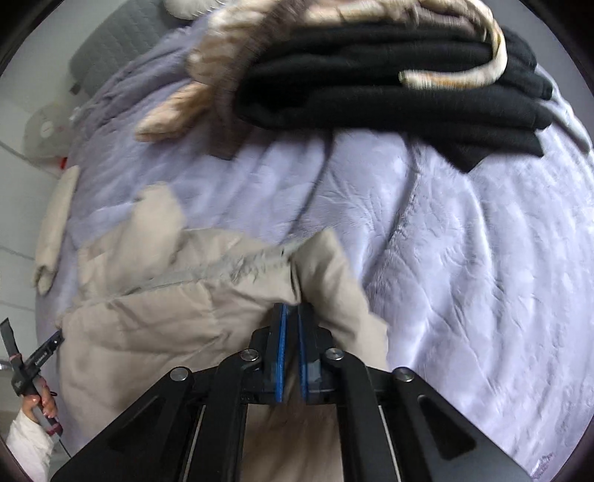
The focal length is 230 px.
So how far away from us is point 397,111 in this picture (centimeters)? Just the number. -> 15.7
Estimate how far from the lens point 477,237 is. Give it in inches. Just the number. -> 5.7
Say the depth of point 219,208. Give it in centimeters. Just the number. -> 22.9
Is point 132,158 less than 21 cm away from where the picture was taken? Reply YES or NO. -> NO.
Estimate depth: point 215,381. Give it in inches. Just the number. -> 2.4
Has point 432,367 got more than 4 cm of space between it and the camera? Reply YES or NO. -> YES.
